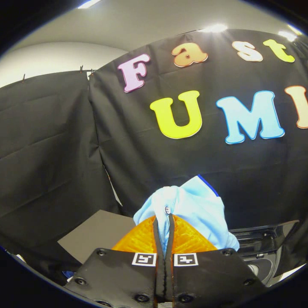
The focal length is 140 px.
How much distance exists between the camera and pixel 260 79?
0.505 meters

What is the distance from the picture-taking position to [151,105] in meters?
0.861

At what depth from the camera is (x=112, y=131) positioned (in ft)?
3.198

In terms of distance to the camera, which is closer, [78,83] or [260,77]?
[260,77]

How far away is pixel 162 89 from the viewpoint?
2.647 feet

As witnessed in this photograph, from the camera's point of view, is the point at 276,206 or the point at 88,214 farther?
the point at 88,214

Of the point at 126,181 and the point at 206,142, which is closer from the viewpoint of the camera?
the point at 206,142

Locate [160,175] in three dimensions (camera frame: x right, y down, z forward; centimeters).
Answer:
(4.7, 16.9, 95.0)

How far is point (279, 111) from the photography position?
502 millimetres

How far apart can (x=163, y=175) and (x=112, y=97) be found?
0.749 m

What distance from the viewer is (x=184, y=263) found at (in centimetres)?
5.1

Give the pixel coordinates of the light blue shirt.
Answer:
[194, 205]

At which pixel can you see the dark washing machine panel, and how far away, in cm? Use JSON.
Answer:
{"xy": [262, 244], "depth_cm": 22.5}

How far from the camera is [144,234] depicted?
0.311 feet

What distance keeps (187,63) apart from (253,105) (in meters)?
0.493

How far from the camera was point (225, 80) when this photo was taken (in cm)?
61.5

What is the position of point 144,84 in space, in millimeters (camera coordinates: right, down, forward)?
(-74, -539, 841)

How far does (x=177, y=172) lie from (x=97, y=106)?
0.825m

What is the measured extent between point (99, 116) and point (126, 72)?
1.428ft
